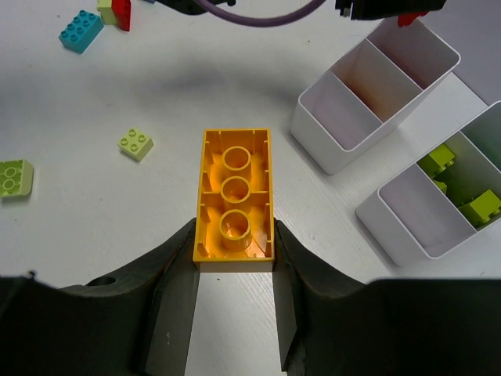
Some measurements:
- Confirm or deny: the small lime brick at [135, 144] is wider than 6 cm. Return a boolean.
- False
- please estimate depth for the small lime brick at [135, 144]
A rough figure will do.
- About 39 cm
